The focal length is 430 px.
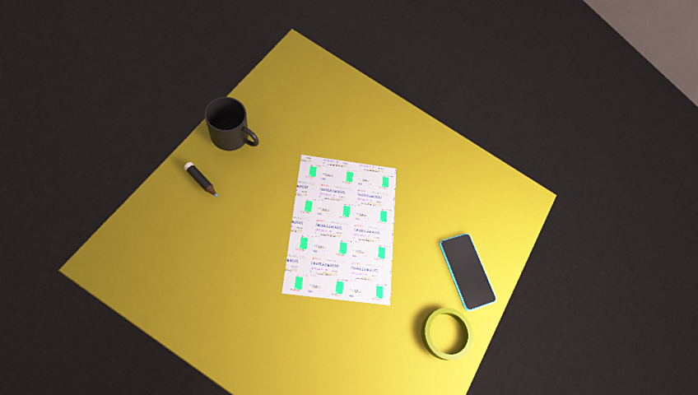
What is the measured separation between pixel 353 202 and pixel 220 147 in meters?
0.300

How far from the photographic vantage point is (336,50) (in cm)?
208.4

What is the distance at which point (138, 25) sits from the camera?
6.431ft

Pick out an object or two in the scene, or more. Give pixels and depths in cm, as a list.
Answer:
- phone (467, 271): 88.8 cm
- mug (229, 119): 93.4 cm
- marker (200, 178): 86.0 cm

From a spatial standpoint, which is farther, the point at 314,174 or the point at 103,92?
the point at 103,92

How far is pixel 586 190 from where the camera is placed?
201.6cm

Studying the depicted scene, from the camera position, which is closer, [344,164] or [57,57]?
[344,164]

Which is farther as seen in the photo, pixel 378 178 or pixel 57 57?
pixel 57 57

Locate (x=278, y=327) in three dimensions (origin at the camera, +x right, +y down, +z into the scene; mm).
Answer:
(-129, 238, 798)

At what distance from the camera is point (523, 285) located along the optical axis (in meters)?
1.792

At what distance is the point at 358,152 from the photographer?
3.146 ft

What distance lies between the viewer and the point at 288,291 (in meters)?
0.824

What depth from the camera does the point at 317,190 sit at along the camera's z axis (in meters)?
0.910

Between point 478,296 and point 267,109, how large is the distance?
59.8 centimetres

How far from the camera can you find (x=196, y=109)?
6.074ft

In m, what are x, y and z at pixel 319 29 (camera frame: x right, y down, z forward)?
(-0.142, -0.821, 2.116)

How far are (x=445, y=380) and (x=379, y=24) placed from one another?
1837 mm

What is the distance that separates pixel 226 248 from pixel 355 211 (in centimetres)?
26.8
